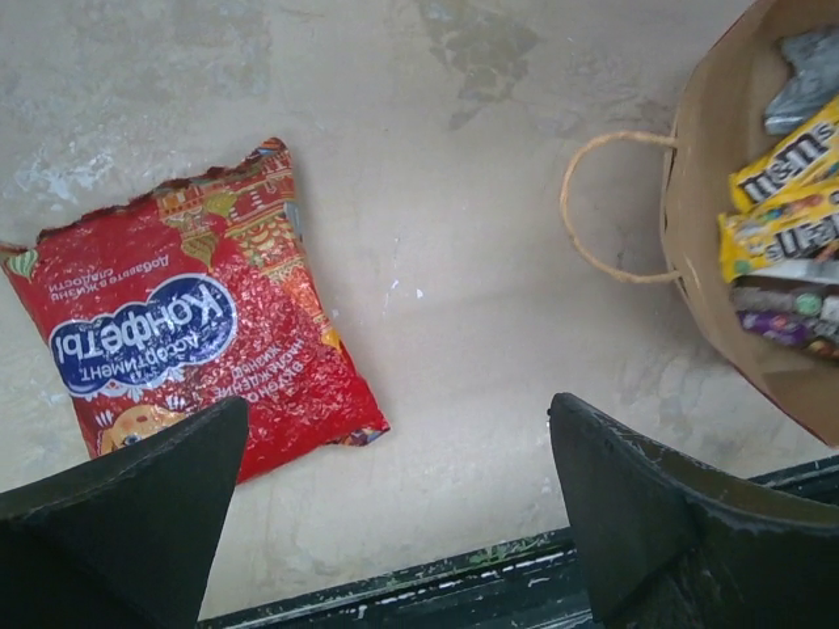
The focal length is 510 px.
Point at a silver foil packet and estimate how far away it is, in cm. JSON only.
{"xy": [806, 72], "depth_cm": 34.9}
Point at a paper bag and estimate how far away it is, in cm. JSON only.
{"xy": [695, 172], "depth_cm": 32.2}
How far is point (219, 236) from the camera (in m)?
0.351
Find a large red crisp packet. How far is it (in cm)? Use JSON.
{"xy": [185, 346], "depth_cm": 33.6}
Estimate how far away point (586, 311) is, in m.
0.458
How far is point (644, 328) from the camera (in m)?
0.469
